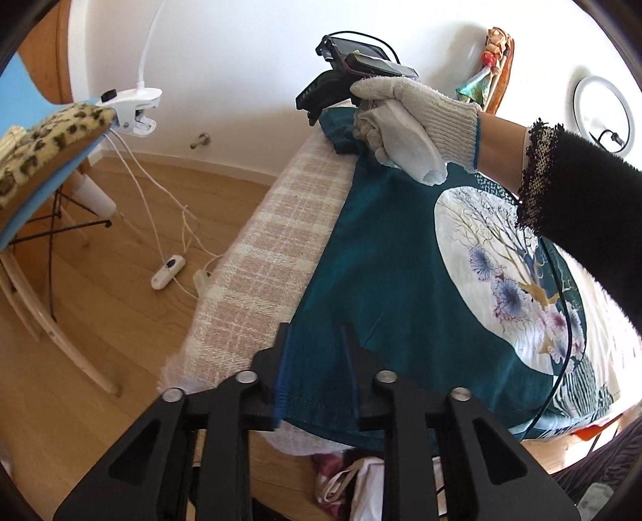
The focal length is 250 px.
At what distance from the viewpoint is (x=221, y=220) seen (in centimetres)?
66.5

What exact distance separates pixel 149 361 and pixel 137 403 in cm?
10.0

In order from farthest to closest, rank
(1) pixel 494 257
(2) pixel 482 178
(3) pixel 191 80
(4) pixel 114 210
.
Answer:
1. (3) pixel 191 80
2. (4) pixel 114 210
3. (2) pixel 482 178
4. (1) pixel 494 257

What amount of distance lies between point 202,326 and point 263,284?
0.157 feet

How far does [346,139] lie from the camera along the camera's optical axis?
27.5cm

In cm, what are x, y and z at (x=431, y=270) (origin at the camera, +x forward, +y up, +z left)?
(17.6, -0.4, -8.9)

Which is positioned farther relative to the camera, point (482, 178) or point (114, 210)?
point (114, 210)

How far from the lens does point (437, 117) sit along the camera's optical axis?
159 mm

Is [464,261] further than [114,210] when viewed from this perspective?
No

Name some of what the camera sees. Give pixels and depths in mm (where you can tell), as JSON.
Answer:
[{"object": "plaid blanket", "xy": [281, 221], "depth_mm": 196}, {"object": "teal shirt", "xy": [381, 261], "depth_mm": 175}, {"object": "clip lamp", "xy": [133, 108], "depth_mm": 210}, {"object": "leopard cushion", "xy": [44, 136]}, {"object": "black cable", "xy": [569, 343]}, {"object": "switch", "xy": [169, 273], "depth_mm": 505}]

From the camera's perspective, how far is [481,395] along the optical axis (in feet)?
0.37

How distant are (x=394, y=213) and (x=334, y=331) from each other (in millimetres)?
126

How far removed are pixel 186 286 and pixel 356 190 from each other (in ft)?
1.55

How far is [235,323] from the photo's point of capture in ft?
0.46

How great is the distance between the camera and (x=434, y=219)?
21.5cm

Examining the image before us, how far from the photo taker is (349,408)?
0.357 ft

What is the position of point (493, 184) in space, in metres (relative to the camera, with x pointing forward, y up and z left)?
(0.310, 0.132, -0.288)

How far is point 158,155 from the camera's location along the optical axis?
0.78 meters
